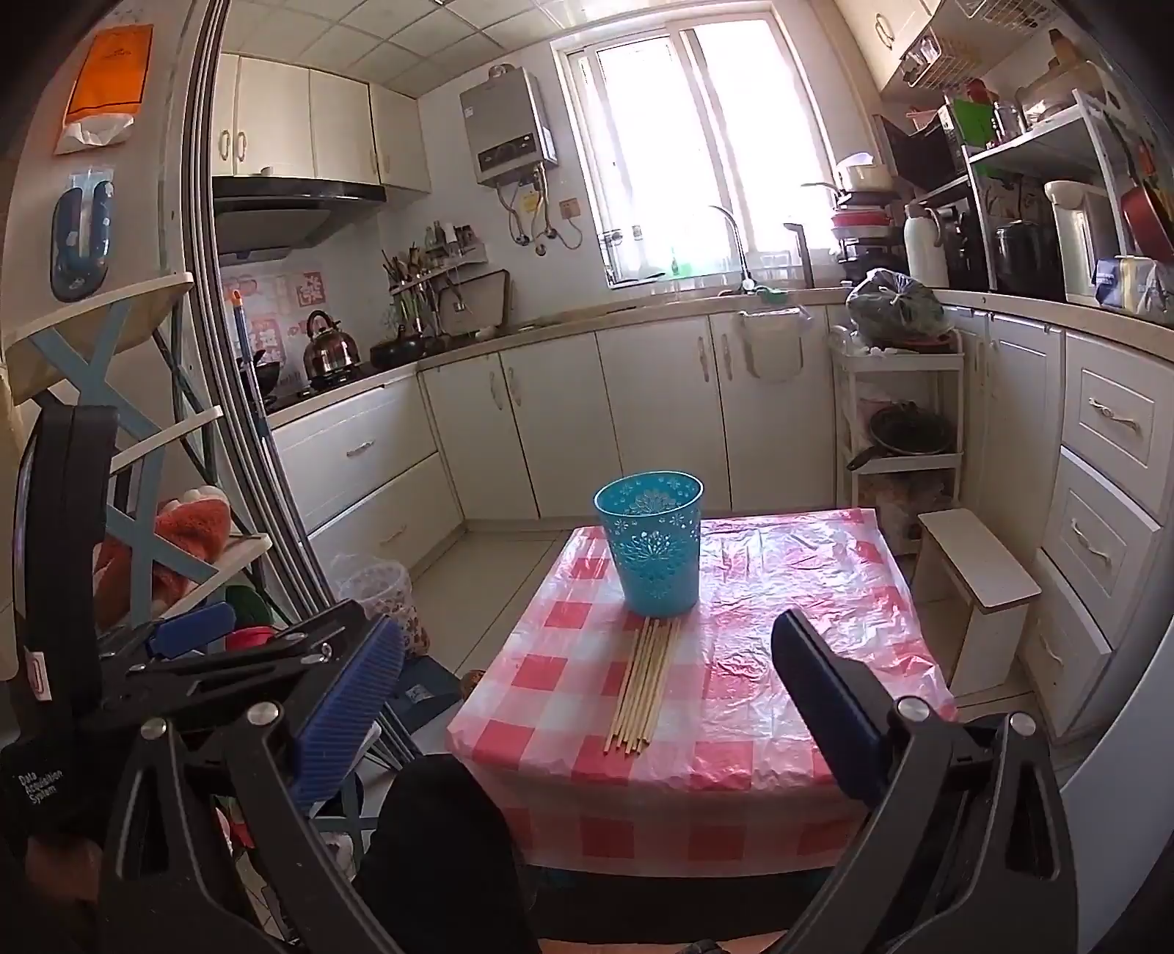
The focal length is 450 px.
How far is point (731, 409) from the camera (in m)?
1.366
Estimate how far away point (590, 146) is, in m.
1.598
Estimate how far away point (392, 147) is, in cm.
152.3
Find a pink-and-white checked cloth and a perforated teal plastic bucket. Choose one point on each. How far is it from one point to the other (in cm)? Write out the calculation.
Pink-and-white checked cloth: at (731, 789), depth: about 31.6 cm
Perforated teal plastic bucket: at (637, 534), depth: about 51.3 cm
Gap in the image plane: about 22.1 cm
Depth gap = 51.3 - 31.6 = 19.7 cm
Total distance = sqrt(gap in the image plane^2 + depth gap^2) = sqrt(22.1^2 + 19.7^2) = 29.6 cm
